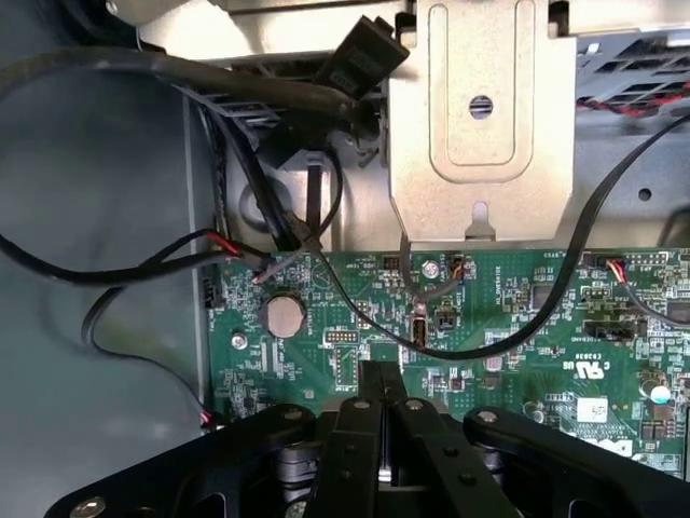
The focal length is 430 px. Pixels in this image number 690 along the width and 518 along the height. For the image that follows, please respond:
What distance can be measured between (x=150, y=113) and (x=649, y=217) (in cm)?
22.9

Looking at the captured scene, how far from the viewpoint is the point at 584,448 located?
0.09m

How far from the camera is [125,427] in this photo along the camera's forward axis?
153 mm

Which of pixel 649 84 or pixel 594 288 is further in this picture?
pixel 594 288

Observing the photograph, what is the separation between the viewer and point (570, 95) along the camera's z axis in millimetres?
110

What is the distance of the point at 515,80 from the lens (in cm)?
11.1

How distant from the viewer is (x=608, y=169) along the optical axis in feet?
0.65

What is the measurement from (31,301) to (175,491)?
0.07 metres

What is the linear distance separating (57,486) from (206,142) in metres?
0.16

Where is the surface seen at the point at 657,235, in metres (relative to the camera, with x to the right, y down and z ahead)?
(0.149, -0.013, 0.200)

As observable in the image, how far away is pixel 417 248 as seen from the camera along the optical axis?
204 millimetres

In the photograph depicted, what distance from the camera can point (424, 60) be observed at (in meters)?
0.11

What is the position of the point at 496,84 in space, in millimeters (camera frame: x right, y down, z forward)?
(40, -48, 112)

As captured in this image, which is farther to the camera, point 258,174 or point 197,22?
point 258,174

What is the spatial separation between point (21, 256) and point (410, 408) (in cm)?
10.3

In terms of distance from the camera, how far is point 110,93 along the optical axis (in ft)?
0.48

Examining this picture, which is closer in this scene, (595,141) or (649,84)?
(649,84)
